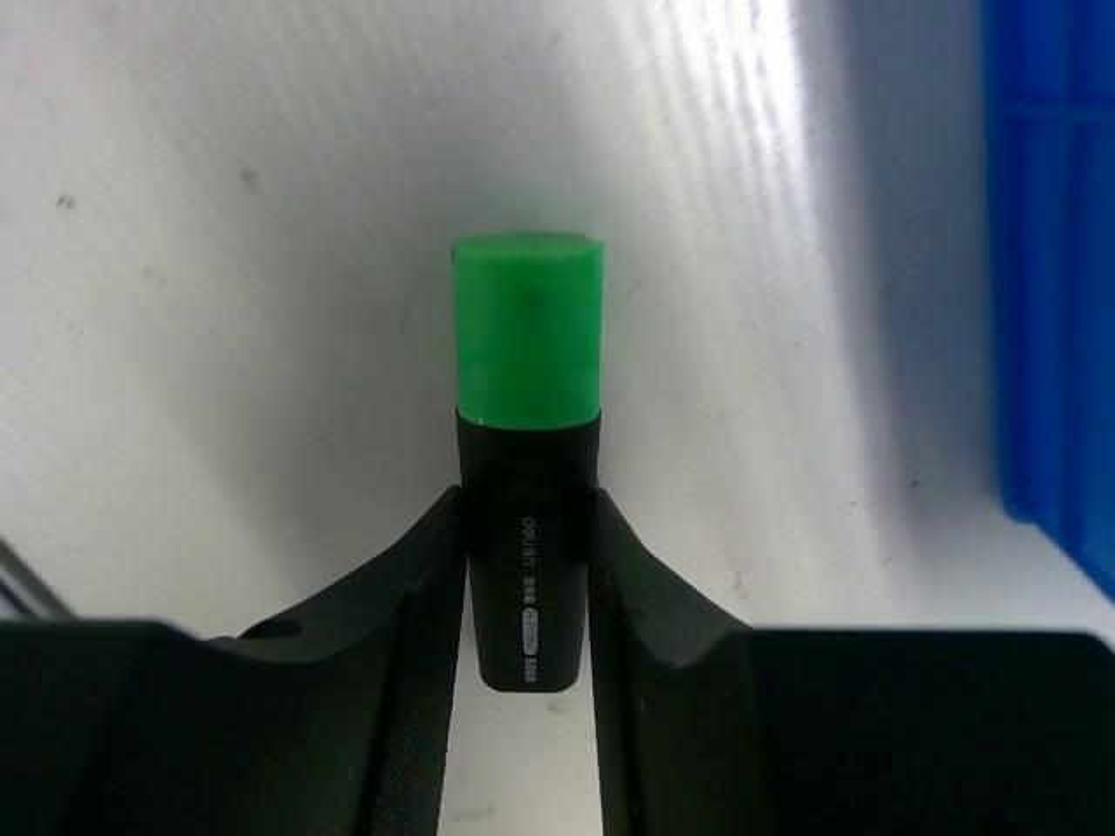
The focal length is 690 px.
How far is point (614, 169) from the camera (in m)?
0.118
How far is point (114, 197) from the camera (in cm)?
12.2
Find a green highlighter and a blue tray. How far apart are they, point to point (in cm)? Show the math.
Green highlighter: at (528, 288), depth ≈ 11.1 cm
Blue tray: at (1047, 47), depth ≈ 9.5 cm
Offset across the image ≈ 8.0 cm
Depth offset = 11.1 - 9.5 = 1.6 cm
Distance = √(offset across the image² + depth offset²) = √(8.0² + 1.6²) = 8.2 cm
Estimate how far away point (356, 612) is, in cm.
8.2
